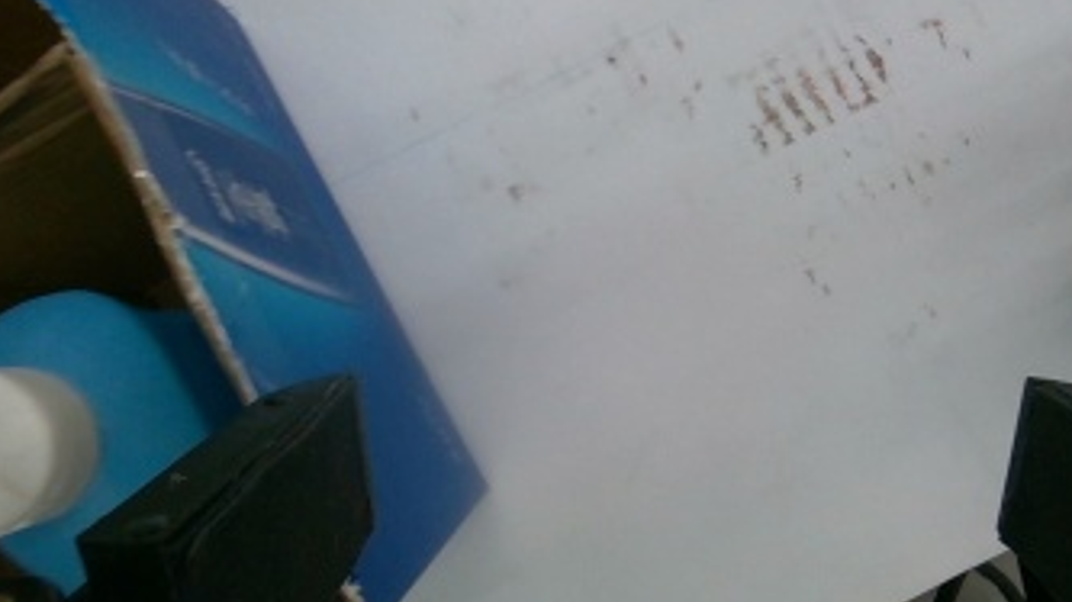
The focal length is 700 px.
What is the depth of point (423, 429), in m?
0.272
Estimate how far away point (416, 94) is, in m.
0.315
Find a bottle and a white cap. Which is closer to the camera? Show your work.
Bottle: pixel (75, 346), depth ≈ 15.3 cm
White cap: pixel (14, 429), depth ≈ 12.7 cm
Compare the depths: 12.7 < 15.3
Closer to the camera: white cap
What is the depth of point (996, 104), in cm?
32.4
